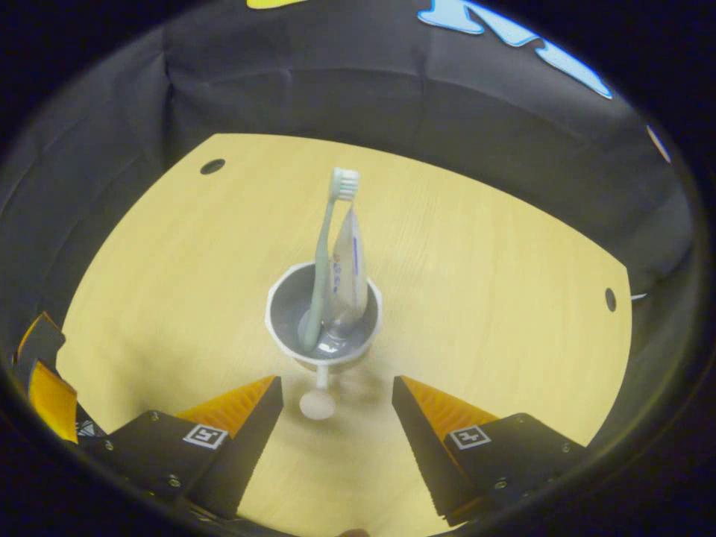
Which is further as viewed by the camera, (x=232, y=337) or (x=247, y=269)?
(x=247, y=269)

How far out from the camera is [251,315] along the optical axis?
244mm

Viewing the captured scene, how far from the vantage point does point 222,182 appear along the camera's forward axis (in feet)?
1.139

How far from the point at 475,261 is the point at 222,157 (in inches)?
19.97

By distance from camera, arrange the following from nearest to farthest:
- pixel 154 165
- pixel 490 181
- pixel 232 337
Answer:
pixel 232 337 < pixel 490 181 < pixel 154 165

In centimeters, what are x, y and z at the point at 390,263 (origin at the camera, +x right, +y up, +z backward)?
(3.9, 0.7, -28.4)

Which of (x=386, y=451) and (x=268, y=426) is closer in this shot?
(x=268, y=426)

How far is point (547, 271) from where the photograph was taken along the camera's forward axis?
29.2cm

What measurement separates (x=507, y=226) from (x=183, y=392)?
52.9cm

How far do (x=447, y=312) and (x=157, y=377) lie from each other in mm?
373

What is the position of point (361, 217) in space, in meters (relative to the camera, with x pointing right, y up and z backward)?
(0.005, 0.078, -0.317)

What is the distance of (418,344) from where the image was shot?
0.239 metres

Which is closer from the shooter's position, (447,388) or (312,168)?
(447,388)

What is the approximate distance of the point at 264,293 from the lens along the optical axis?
0.843ft

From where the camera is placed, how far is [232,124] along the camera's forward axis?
50.2cm

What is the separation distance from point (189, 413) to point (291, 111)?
61.8 cm

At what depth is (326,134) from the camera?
468 millimetres

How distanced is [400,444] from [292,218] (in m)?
0.338

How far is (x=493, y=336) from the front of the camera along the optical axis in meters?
0.243

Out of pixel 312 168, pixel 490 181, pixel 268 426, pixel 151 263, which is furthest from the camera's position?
pixel 490 181

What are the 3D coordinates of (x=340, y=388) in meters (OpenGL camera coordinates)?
(-0.016, -0.137, -0.213)

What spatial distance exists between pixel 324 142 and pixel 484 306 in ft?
1.407

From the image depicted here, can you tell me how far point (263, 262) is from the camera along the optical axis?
27.6cm
